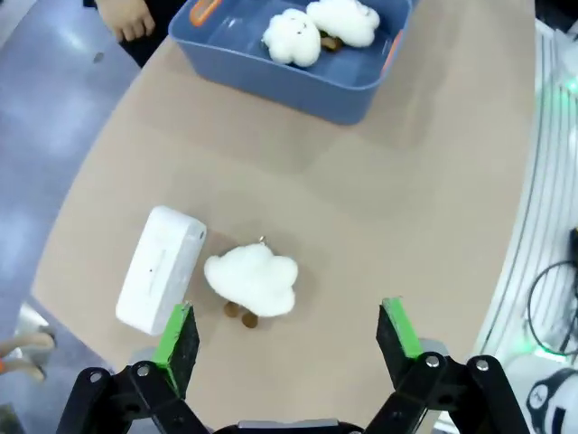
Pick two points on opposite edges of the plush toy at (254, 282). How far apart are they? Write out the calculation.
Actual size: about 8.7 cm
Endpoints: (222, 296), (297, 264)
Size in the image = sqrt((297 - 222)^2 + (296 - 264)^2) = 82 px
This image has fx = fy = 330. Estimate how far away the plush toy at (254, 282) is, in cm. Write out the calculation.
Depth = focal length * actual size / size in the image = 330 * 8.7 / 82 = 35.0 cm
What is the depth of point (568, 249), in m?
0.487
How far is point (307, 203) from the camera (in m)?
0.384
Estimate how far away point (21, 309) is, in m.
1.238
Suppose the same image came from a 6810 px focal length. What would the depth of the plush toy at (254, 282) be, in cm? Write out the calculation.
Depth = focal length * actual size / size in the image = 6810 * 8.7 / 82 = 722.5 cm
